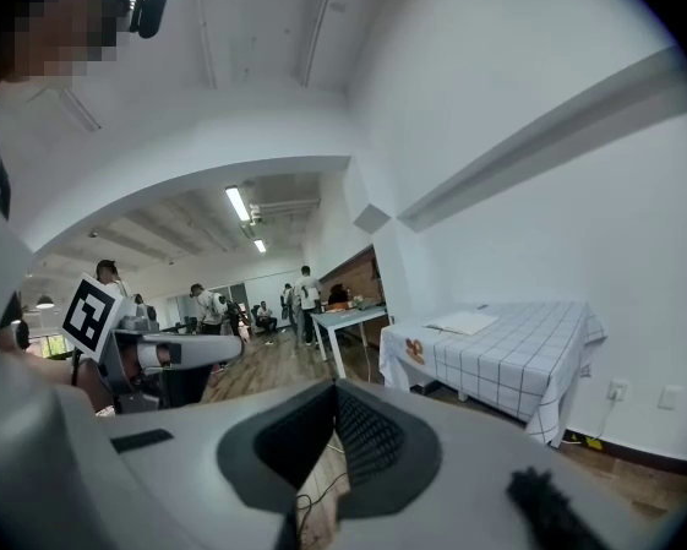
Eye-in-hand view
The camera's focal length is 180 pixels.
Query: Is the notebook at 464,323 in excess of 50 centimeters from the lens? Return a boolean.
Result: true
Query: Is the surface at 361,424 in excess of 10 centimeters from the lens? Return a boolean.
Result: false
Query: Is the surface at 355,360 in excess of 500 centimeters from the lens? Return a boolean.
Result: false
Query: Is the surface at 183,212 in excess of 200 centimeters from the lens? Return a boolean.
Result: true
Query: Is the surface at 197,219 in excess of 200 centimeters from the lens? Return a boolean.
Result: true
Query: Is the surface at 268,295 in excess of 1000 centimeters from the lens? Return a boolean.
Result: false
